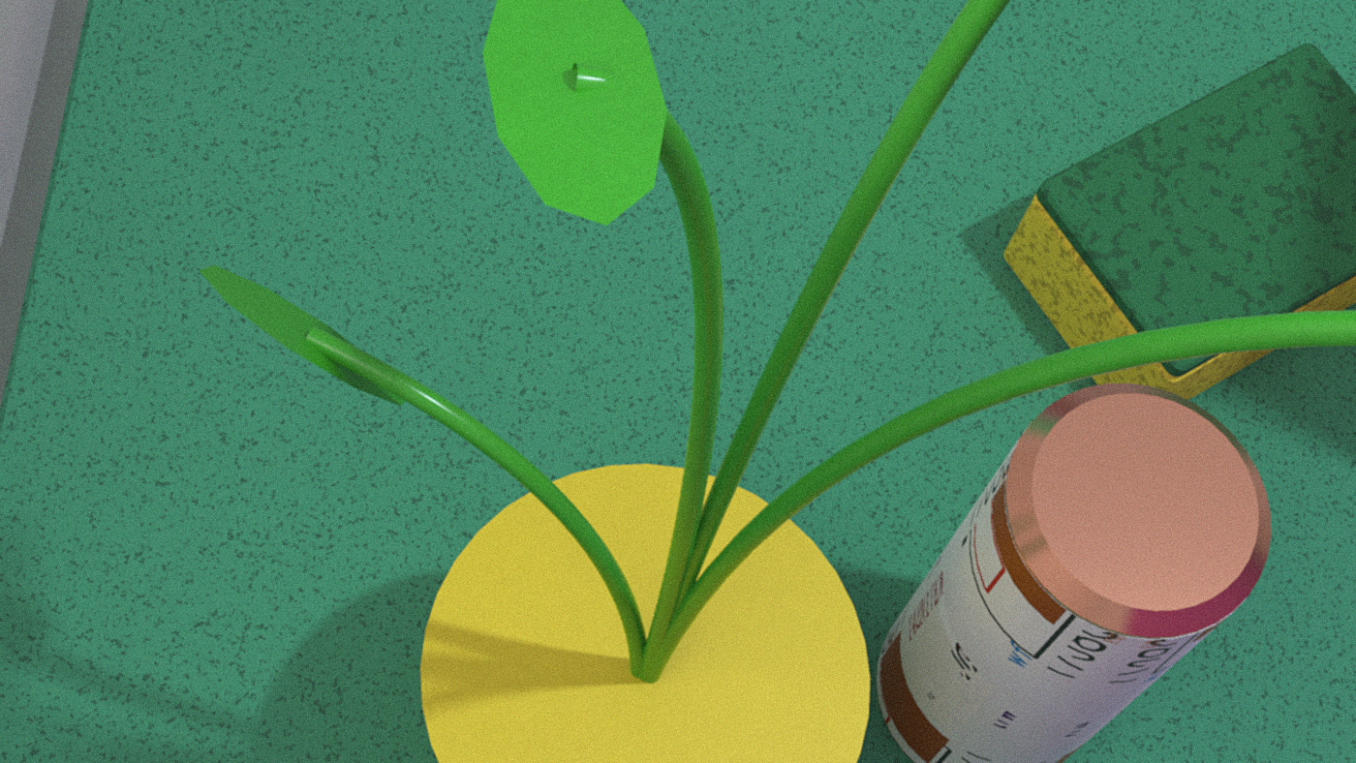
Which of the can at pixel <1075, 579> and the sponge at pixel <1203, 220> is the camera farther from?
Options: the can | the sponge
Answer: the sponge
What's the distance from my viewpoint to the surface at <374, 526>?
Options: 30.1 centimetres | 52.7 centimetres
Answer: 52.7 centimetres
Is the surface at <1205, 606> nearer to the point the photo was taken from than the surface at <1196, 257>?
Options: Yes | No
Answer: Yes
